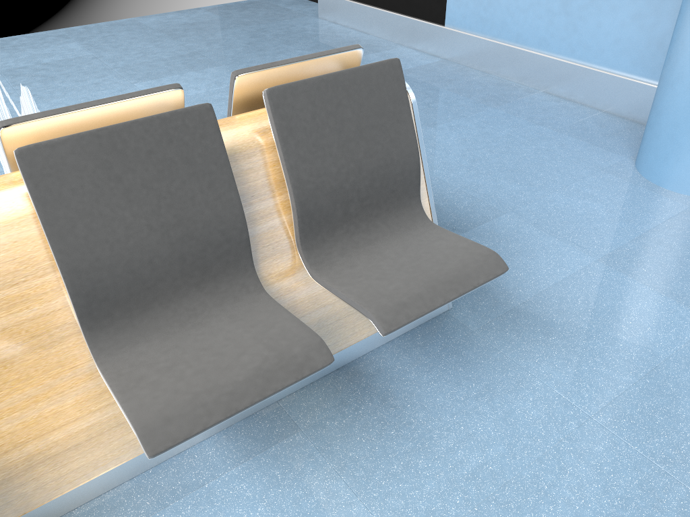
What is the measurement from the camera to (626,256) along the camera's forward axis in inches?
99.9

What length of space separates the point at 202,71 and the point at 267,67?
3.10m

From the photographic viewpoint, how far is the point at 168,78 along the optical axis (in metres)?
4.55

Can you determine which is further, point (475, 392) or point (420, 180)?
point (420, 180)

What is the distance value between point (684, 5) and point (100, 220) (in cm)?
272

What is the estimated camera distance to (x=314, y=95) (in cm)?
174

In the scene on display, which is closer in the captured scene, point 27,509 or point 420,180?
point 27,509

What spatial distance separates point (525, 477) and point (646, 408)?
499 millimetres

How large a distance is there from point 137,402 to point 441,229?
1.11 meters

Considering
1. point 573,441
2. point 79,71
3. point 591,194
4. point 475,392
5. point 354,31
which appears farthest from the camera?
point 354,31

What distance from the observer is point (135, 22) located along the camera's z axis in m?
6.01

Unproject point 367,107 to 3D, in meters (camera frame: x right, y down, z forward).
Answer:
(0.07, -0.47, 1.85)

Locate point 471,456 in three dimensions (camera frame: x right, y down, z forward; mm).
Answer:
(363, 569, 1719)

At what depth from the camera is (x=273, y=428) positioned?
5.93 feet

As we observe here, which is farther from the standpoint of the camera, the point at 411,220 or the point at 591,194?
the point at 591,194

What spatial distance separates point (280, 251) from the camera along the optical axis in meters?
1.83

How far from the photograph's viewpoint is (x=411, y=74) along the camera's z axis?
457cm

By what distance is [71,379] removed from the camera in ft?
5.07

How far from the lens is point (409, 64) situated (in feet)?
15.6

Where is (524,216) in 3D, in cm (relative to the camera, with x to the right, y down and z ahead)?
(85, -20, 282)

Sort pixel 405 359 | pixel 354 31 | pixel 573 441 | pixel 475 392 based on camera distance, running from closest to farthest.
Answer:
pixel 573 441 → pixel 475 392 → pixel 405 359 → pixel 354 31

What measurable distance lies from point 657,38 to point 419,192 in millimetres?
2387

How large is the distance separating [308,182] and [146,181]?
1.54 feet
